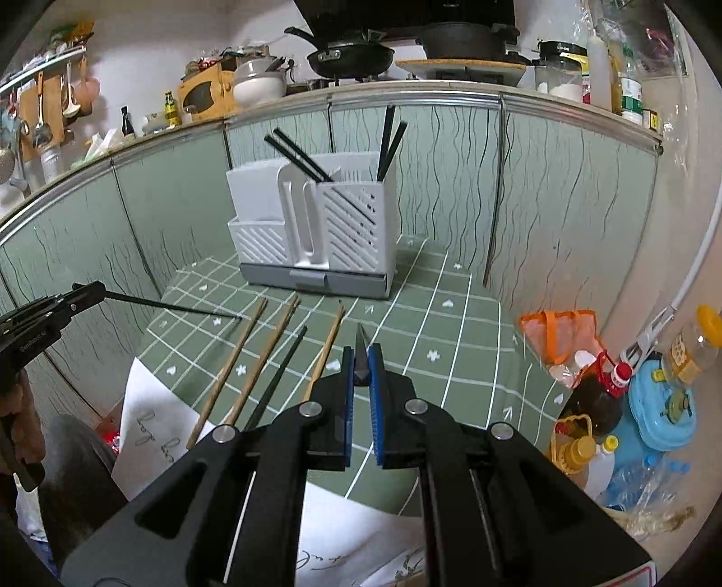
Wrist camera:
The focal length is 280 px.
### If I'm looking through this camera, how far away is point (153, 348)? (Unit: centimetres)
About 32.0 centimetres

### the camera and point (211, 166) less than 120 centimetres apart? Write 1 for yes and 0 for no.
1

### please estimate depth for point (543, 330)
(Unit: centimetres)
About 53.7 centimetres

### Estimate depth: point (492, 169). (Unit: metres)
About 0.554 metres

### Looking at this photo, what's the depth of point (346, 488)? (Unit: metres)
About 0.185 metres

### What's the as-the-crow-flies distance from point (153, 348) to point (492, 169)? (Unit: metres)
About 0.753 metres

